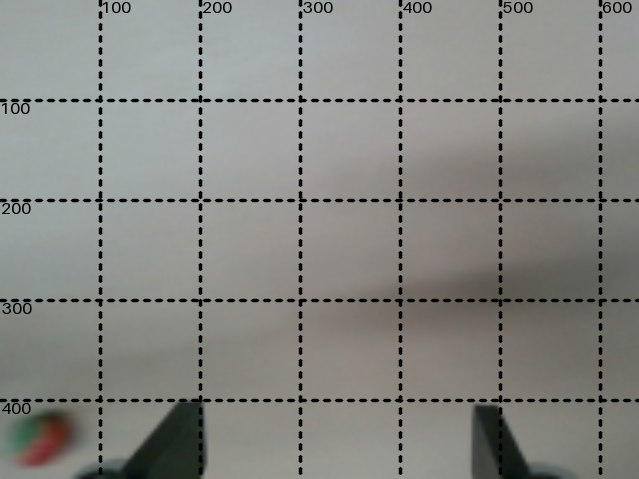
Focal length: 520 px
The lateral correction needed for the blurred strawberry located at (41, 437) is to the left.
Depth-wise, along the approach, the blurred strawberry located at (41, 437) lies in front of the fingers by 18 cm.
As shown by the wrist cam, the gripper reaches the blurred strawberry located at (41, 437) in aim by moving down.
